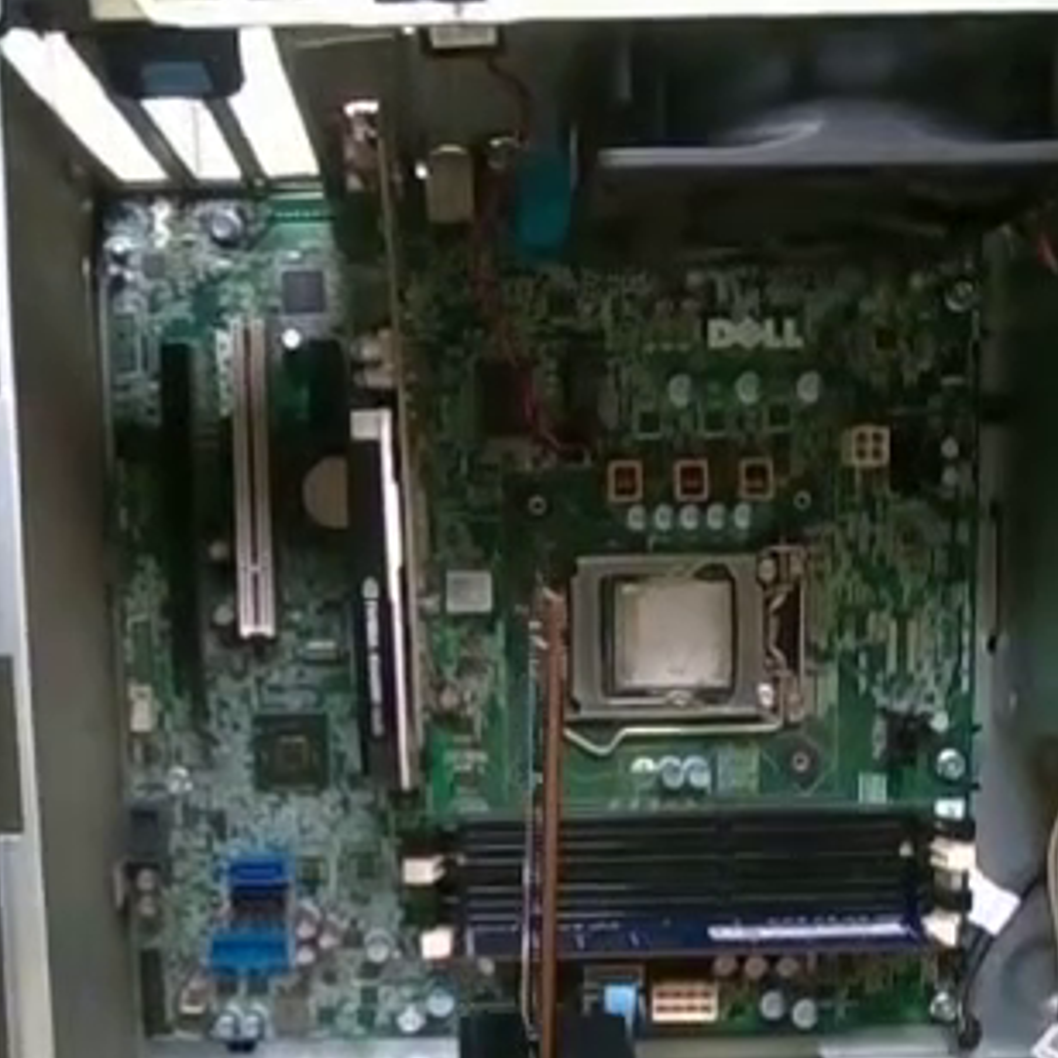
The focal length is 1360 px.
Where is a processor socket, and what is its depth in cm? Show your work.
Location: (674, 650)
Edges: (575, 637), (764, 637)
Size in the image = 764 - 575 = 189 px
Physical size ≈ 5.3 cm
Depth = focal length · physical size / size in the image = 1360 · 5.3 / 189 = 38.1 cm
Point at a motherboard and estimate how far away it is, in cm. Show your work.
Location: (719, 455)
Edges: (121, 622), (970, 606)
Size in the image = √((970 - 121)² + (622 - 606)²) = 849 px
Physical size ≈ 24.3 cm
Depth = focal length · physical size / size in the image = 1360 · 24.3 / 849 = 38.9 cm
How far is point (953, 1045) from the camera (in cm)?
40.9
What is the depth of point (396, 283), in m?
0.34
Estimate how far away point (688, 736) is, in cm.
39.3
